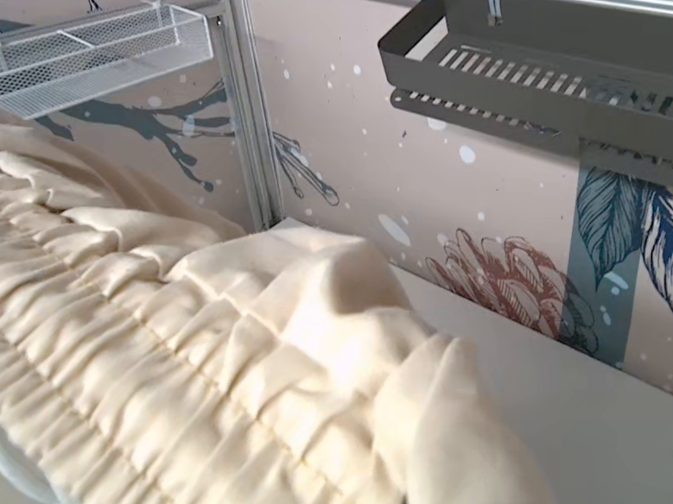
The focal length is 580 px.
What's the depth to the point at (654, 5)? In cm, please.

Around 43.0 cm.

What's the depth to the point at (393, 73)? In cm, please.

Around 52.6 cm.

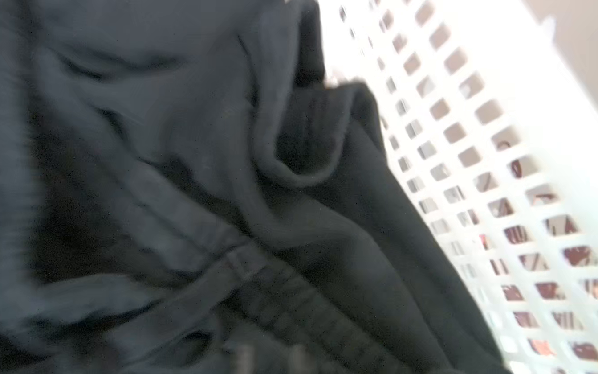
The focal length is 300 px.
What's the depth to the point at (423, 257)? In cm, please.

Around 13.5 cm.

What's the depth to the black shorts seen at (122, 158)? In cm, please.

Around 11.8 cm.

